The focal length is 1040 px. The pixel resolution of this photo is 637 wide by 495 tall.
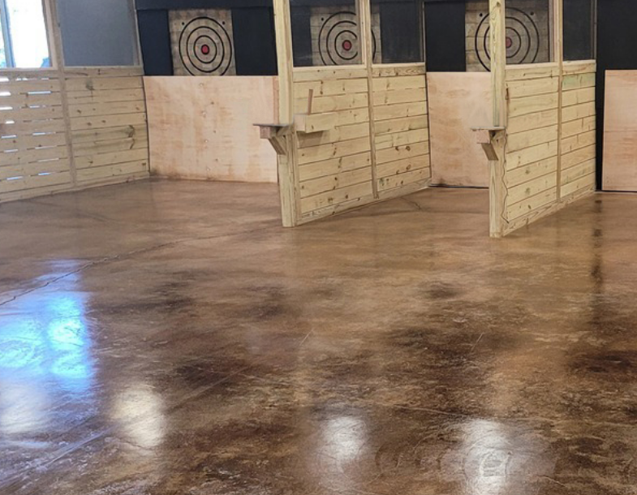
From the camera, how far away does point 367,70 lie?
9525 mm

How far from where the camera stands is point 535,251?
22.7 feet

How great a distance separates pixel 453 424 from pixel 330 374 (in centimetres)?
83

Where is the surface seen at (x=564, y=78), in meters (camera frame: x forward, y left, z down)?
(8.67, -2.06, -1.42)

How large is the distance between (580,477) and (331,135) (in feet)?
19.9

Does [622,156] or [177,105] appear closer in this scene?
[622,156]

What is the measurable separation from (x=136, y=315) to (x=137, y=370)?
1.05 m

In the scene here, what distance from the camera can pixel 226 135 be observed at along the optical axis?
38.4 ft

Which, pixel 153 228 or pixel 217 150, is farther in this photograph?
pixel 217 150

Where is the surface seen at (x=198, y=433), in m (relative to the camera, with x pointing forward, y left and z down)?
(3.81, 0.43, 0.67)

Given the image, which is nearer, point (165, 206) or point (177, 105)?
point (165, 206)

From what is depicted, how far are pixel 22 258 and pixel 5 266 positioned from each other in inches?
11.5

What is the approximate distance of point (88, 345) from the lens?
5.12 metres

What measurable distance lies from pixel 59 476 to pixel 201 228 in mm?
5138

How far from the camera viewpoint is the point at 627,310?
520 cm

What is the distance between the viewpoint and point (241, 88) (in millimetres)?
11486

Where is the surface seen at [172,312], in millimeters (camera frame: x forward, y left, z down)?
(5698, 765, 355)

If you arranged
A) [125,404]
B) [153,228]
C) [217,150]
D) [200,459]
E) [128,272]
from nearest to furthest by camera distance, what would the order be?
[200,459], [125,404], [128,272], [153,228], [217,150]

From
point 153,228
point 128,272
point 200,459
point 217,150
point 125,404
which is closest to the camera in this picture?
point 200,459

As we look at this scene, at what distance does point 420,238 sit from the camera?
7705 mm

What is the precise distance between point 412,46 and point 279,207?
2312 mm

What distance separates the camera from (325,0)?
8.91m

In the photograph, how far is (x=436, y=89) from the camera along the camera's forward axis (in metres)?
10.7
